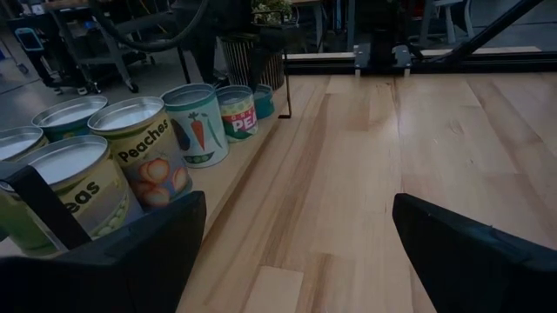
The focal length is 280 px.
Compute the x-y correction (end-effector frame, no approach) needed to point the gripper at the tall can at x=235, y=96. 0.072 m left / 0.005 m up
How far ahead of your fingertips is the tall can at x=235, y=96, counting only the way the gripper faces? 0.294 m
